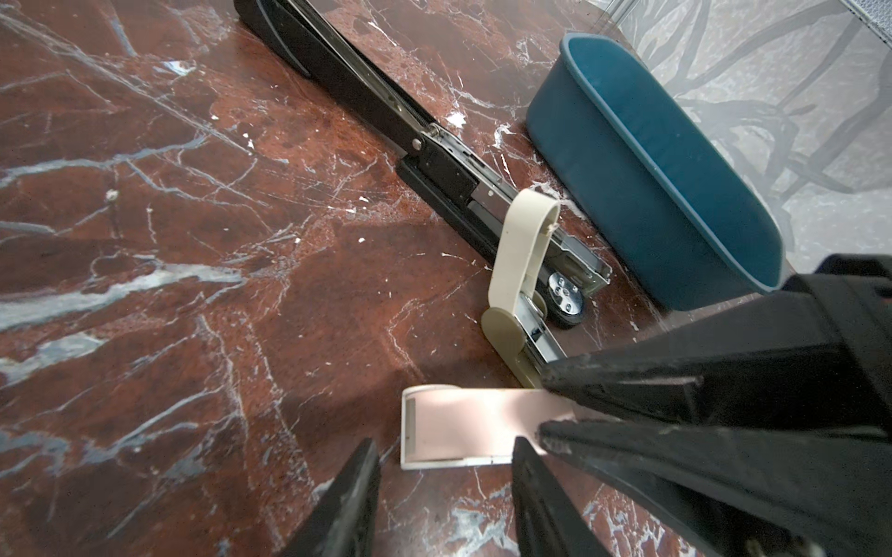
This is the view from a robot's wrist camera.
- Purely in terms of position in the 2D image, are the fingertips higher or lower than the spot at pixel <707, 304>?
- lower
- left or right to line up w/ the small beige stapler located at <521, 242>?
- right
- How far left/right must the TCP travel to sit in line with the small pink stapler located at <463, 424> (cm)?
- 0.8 cm right
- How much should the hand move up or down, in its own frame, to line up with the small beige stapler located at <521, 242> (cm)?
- 4.0 cm up
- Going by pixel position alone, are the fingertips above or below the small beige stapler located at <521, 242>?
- below
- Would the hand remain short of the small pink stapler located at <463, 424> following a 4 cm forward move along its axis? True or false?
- false
